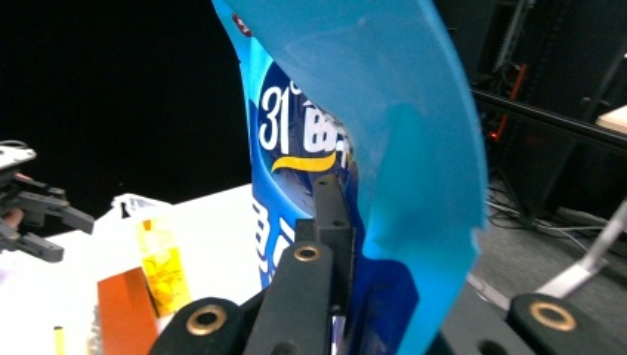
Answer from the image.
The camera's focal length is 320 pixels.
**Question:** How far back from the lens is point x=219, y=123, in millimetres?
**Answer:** 1160 mm.

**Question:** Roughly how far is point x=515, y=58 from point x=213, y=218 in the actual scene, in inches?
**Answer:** 72.1 in.

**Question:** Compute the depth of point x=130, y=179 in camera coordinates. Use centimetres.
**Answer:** 107.3 cm.

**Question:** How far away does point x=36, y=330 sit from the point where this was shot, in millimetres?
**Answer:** 376 mm.

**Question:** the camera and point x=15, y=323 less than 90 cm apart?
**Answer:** Yes.

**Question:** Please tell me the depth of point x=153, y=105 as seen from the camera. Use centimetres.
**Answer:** 100.5 cm.

